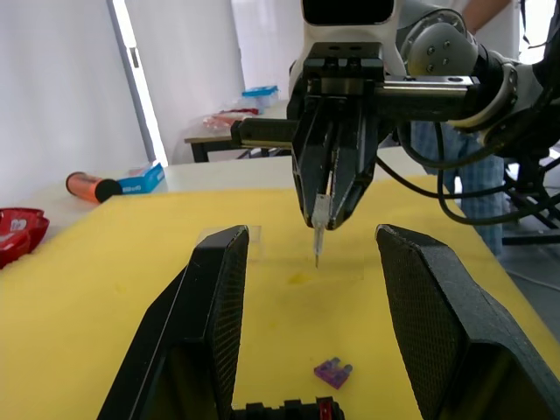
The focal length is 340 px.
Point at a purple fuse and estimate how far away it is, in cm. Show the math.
Position in the image: (335, 375)
Endpoints: (323, 363), (346, 378)
Apparent size = √((346 − 323)² + (378 − 363)²) = 27 px
Actual size ≈ 1.6 cm
Depth = focal length × actual size ÷ apparent size = 340 × 1.6 ÷ 27 = 20.1 cm
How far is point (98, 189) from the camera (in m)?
0.594
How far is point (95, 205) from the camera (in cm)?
61.2
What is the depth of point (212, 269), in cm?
7.0
